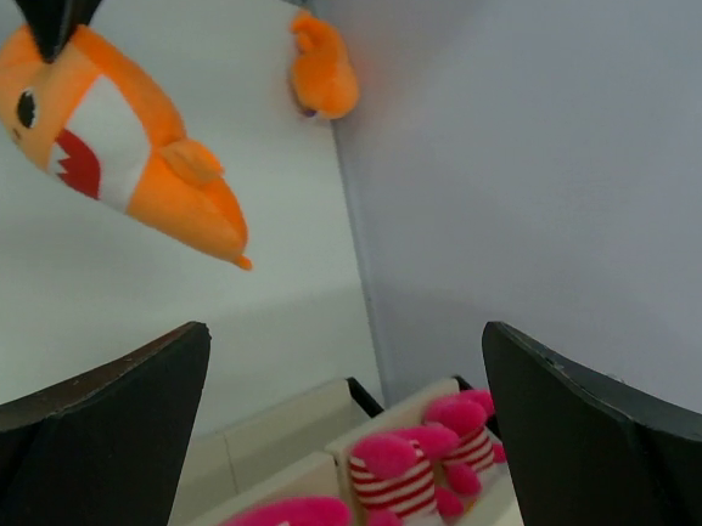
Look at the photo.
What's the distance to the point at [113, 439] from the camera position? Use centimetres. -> 9.1 cm
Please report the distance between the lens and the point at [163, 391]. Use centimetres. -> 11.4 cm
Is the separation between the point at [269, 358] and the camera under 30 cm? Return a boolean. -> False
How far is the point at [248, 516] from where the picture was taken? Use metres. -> 0.346 m
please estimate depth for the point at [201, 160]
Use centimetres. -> 30.4 cm
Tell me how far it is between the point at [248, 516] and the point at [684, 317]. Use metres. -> 0.542 m
